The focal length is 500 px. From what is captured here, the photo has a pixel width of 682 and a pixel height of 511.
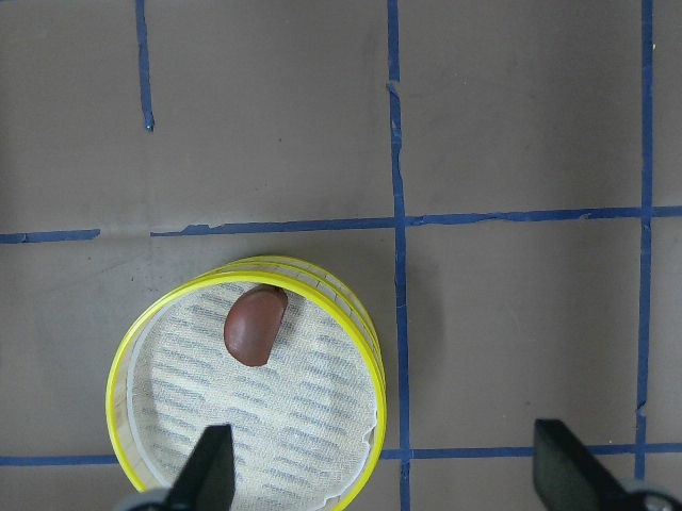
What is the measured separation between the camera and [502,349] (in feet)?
1.620

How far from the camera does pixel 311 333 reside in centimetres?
41.1

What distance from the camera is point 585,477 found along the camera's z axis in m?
0.114

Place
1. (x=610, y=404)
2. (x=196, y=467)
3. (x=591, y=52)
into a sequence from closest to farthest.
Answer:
1. (x=196, y=467)
2. (x=591, y=52)
3. (x=610, y=404)

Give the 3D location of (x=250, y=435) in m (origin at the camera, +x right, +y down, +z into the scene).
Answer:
(-0.079, 0.154, 0.422)

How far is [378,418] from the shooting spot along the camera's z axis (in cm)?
37.8

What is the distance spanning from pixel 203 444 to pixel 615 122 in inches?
18.90

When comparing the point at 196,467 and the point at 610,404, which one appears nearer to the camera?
the point at 196,467

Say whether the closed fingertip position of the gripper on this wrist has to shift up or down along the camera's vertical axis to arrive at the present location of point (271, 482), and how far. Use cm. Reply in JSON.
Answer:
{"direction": "down", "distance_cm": 13.8}

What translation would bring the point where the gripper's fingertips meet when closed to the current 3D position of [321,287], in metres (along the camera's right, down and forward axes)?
(-0.030, -0.031, 0.240)

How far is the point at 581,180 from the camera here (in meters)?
0.474

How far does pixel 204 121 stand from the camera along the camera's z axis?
1.585ft

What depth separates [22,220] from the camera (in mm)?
500

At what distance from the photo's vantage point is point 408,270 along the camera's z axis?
0.490m

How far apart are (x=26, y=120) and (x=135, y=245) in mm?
164

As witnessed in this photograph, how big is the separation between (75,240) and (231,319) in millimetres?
238

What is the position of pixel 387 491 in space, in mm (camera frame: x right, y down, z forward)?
(46, 245, 514)

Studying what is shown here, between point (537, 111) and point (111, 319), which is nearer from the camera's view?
point (537, 111)

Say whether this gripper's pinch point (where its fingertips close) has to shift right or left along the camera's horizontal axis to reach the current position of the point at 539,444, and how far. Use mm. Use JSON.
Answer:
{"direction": "right", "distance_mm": 44}

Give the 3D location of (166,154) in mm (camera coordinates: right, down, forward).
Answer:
(-174, -99, 488)

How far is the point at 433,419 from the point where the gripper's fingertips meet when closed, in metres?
0.370

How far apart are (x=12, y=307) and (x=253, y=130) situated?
0.310 meters

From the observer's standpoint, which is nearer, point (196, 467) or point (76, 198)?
point (196, 467)

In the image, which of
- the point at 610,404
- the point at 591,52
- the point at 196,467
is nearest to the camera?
the point at 196,467

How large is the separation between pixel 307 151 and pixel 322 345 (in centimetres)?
19.0

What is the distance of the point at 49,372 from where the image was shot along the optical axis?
0.516m

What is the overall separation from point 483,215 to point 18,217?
465mm
